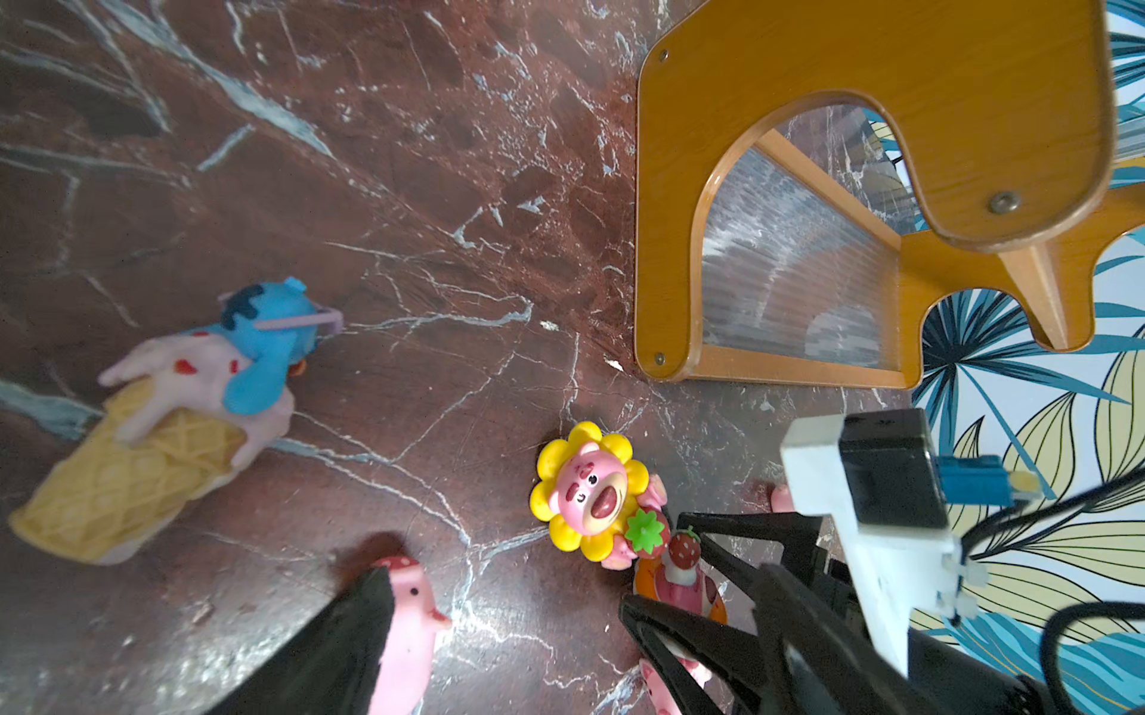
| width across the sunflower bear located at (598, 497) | 5.6cm |
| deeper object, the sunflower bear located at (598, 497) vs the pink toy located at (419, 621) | The sunflower bear |
